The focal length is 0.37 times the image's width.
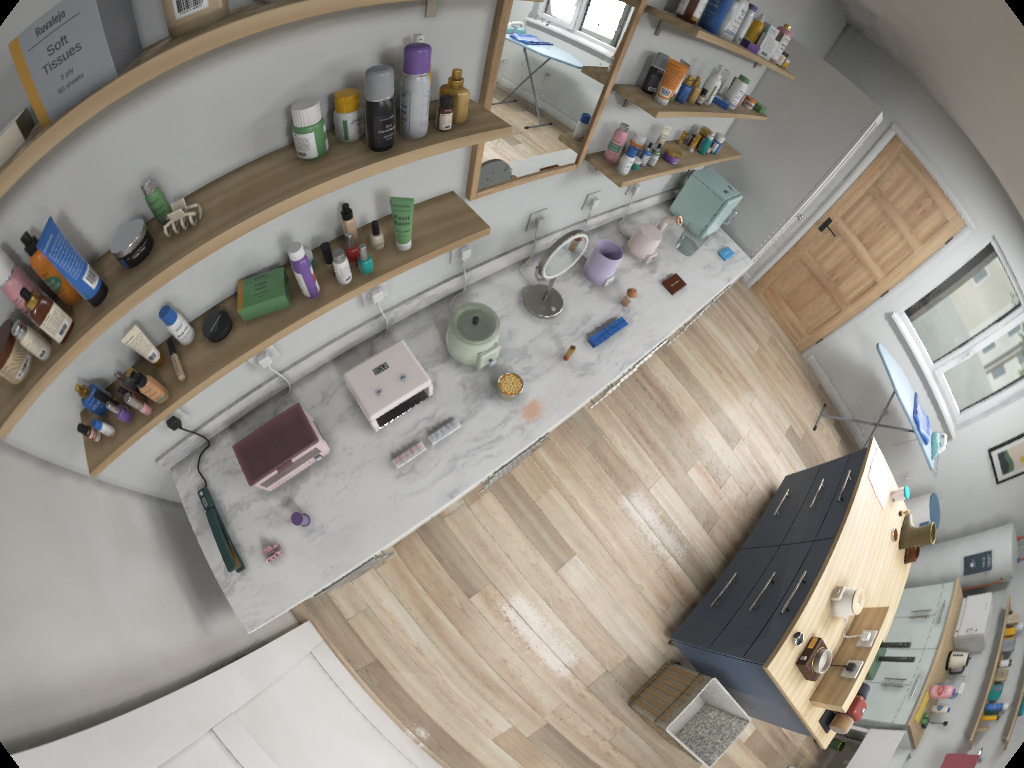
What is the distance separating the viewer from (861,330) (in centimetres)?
212.9

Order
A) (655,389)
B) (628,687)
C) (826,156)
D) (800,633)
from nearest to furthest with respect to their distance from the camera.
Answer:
1. (800,633)
2. (826,156)
3. (628,687)
4. (655,389)

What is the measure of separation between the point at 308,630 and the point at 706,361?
114.28 inches

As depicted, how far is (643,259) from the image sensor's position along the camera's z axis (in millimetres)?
1542

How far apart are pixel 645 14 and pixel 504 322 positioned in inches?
43.20

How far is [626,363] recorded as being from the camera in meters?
1.321

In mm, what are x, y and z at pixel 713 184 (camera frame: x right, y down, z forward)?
(1008, -998, 1513)

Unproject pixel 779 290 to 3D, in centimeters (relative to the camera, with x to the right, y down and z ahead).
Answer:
(236.9, -82.8, 268.0)

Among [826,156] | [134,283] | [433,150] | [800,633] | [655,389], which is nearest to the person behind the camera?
[134,283]

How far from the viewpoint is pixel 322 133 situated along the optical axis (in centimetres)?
44.5

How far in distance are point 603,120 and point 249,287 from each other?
1.097 meters

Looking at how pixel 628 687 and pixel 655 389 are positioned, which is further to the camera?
pixel 655 389

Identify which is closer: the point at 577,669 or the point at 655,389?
the point at 577,669

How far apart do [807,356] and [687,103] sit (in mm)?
2859

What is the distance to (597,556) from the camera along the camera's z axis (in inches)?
70.50

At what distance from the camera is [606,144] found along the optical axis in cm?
109.1

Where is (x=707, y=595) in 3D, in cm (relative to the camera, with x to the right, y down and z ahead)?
(109.2, 118.1, 167.5)

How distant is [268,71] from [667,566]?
2449 millimetres

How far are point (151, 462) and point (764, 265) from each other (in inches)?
159.05

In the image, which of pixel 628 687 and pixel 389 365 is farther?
pixel 628 687

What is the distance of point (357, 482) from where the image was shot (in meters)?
0.990

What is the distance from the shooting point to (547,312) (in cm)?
131.6

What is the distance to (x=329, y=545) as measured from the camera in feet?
2.959
